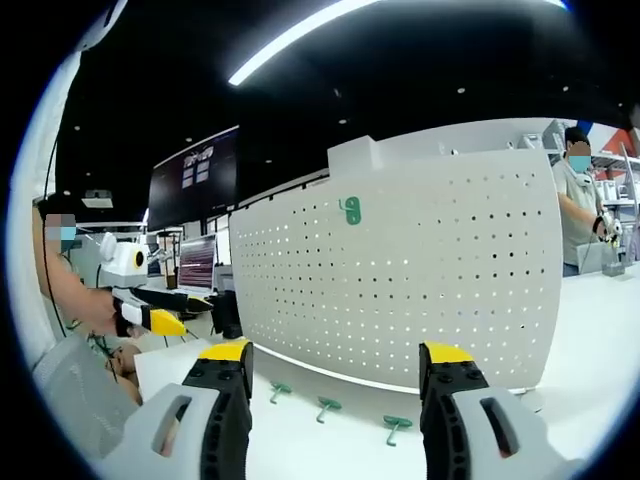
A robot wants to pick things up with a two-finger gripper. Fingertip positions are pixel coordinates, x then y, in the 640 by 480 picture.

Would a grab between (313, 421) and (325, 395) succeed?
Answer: Yes

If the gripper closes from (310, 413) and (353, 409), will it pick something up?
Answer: No

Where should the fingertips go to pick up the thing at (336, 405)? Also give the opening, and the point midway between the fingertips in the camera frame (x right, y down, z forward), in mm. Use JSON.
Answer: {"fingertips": [[310, 407], [352, 403]], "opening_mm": 68, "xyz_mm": [0, 260, 270]}

